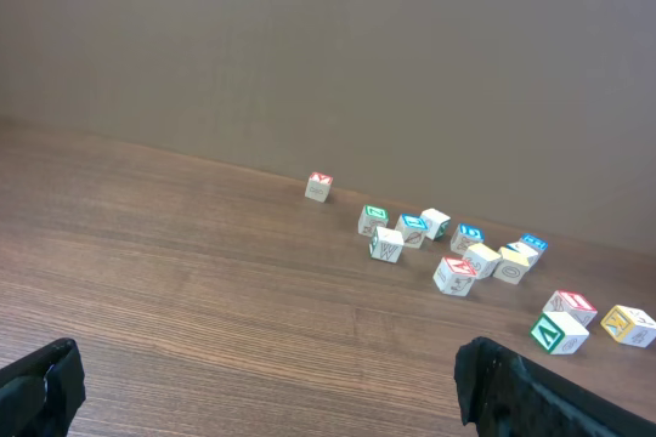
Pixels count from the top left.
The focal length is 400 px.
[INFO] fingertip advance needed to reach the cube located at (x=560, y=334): 0.216 m
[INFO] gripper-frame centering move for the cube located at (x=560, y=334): Right 0.270 m, then down 0.190 m
